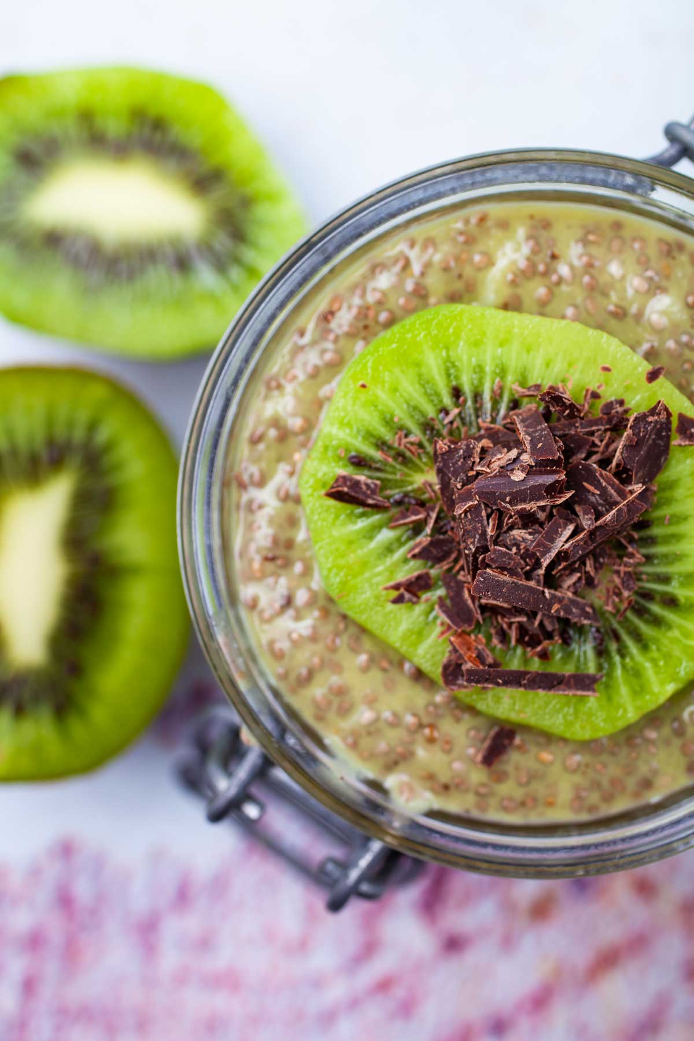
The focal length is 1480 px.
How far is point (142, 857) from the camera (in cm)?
22.3
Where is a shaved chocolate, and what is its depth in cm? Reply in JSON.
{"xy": [524, 680], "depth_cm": 16.7}
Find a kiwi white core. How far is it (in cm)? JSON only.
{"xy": [115, 202], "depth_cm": 21.4}
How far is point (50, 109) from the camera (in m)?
0.210
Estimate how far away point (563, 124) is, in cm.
20.9
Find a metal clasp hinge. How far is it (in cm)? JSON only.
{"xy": [290, 831], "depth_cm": 22.1}
